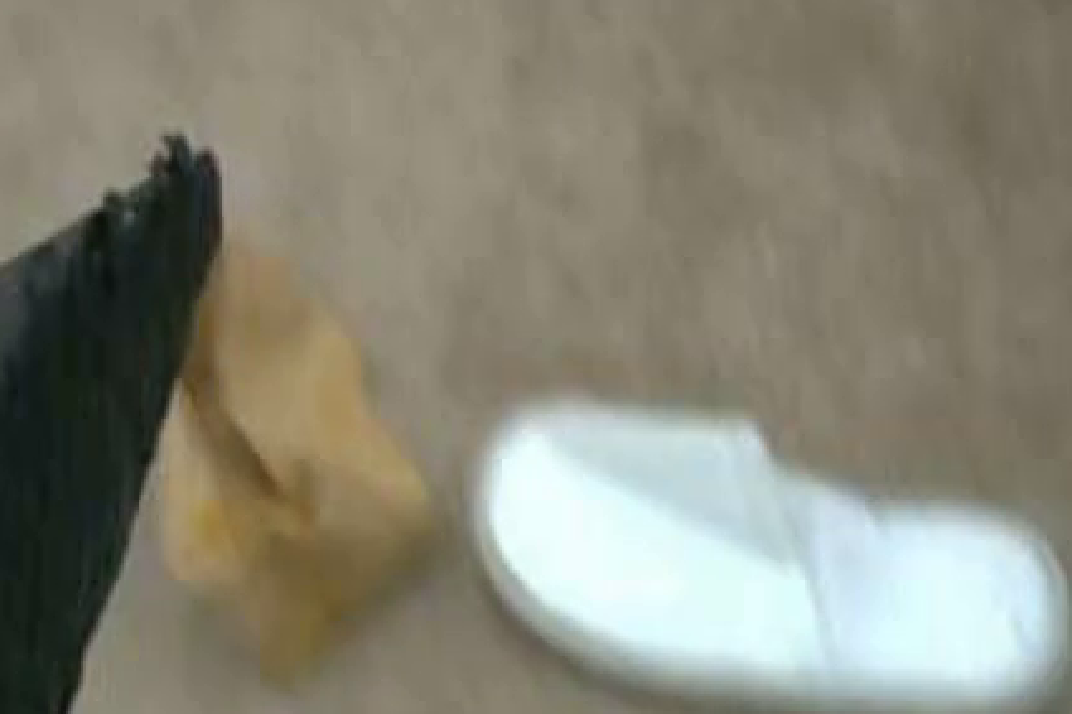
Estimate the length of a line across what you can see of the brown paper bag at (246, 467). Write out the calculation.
Actual span ≈ 13.5 cm
Opposite edges: (163, 549), (362, 355)
Span in pixels = √((362 − 163)² + (549 − 355)²) = 278 px
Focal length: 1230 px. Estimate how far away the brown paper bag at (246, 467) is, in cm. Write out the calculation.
Depth = focal length × actual span ÷ span in pixels = 1230 × 13.5 ÷ 278 = 59.7 cm
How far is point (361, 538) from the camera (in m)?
0.526
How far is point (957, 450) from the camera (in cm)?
61.6
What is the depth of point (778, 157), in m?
0.748
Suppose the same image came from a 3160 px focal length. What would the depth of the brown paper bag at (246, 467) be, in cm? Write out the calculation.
Depth = focal length × actual span ÷ span in pixels = 3160 × 13.5 ÷ 278 = 153.5 cm
